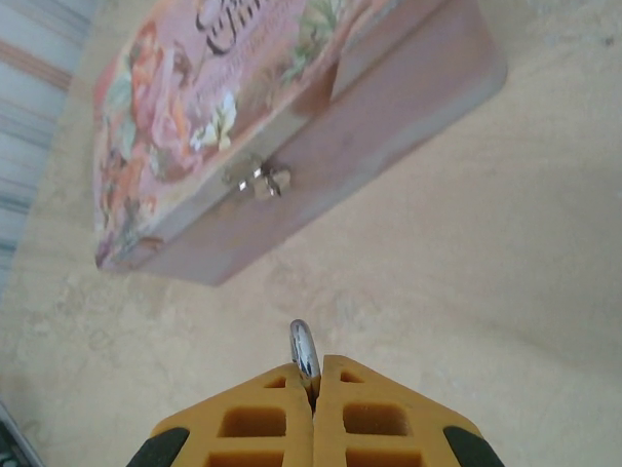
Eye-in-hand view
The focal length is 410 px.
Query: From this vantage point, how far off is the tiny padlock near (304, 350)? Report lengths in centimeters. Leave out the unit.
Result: 8.7
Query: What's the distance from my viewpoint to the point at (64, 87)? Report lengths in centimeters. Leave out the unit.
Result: 70.2
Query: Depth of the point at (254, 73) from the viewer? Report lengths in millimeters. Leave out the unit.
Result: 190
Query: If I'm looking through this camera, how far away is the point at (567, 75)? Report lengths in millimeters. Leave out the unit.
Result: 183
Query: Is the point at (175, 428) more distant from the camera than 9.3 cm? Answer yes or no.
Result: No.
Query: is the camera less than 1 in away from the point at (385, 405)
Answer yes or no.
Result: No.
